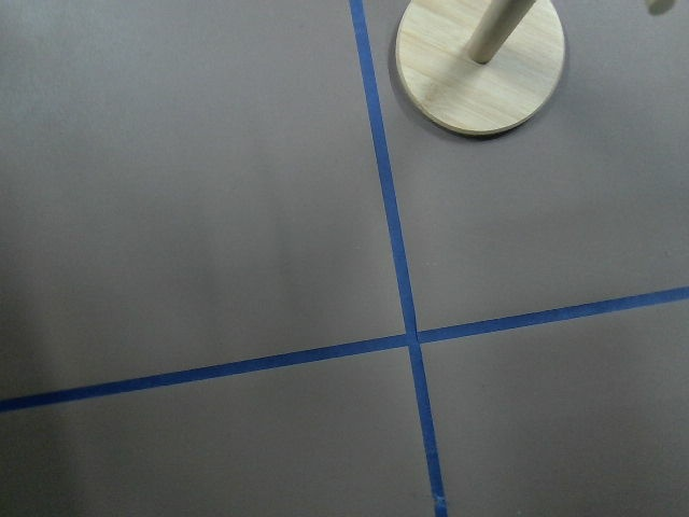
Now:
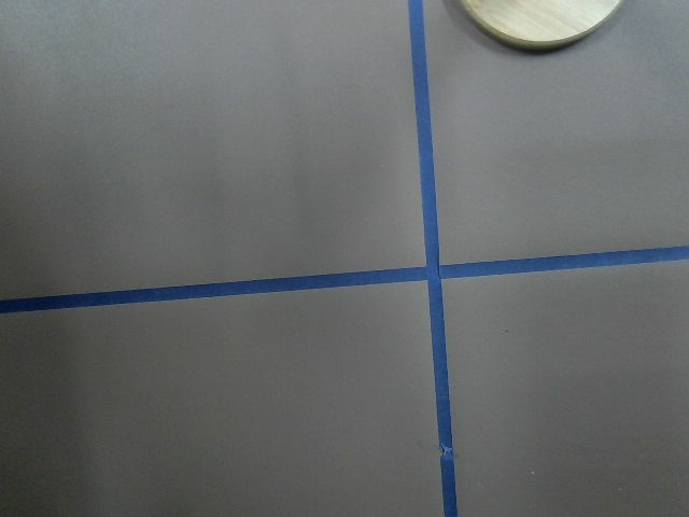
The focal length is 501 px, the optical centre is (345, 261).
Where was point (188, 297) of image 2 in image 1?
[193, 381]
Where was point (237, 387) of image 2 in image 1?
[244, 458]
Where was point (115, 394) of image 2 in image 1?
[132, 476]
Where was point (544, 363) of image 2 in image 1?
[519, 412]
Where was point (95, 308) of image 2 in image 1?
[107, 398]
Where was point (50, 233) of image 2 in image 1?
[61, 333]
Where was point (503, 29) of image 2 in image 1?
[453, 123]
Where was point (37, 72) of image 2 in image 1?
[39, 190]
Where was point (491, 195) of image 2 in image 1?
[457, 266]
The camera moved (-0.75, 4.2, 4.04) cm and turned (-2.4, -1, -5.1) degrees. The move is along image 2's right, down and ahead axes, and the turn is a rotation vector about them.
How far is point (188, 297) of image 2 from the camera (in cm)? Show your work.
Match in image 1: (193, 381)
Lens distortion: small
Corrected for the turn = (193, 381) rotated by (2.4, 1, 5.1) degrees = (195, 345)
Shift in y = 345 - 297 = 48 px
Pixels from centre = 345 - 261 = 84 px
Depth = (focal length · move down - pixels from centre · move ahead) / shift = (501 · 4.2 - 84 · 4.04) / 48 = (2104.2 - 339.36) / 48 = 1764.84 / 48 = 36.8 cm
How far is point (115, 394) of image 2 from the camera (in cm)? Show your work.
Match in image 1: (132, 476)
Lens distortion: small
Corrected for the turn = (132, 476) rotated by (2.4, 1, 5.1) degrees = (129, 431)
Shift in y = 431 - 394 = 37 px
Pixels from centre = 431 - 261 = 170 px
Depth = (focal length · move down - pixels from centre · move ahead) / shift = (501 · 4.2 - 170 · 4.04) / 37 = (2104.2 - 686.8) / 37 = 1417.4 / 37 = 38.3 cm
